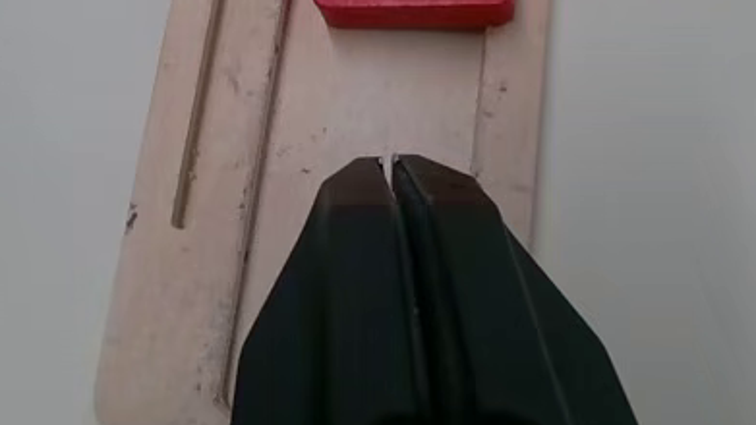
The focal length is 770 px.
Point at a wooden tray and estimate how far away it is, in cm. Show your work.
Position in the image: (267, 101)
Opposite edges: (171, 13), (542, 81)
Apparent span = sqrt((542 - 171)^2 + (81 - 13)^2) = 377 px
Real span: about 6.1 cm
Depth = focal length * real span / apparent span = 770 * 6.1 / 377 = 12.5 cm
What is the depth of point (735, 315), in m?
0.109
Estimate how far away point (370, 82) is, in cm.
12.3
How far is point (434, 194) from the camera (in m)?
0.081
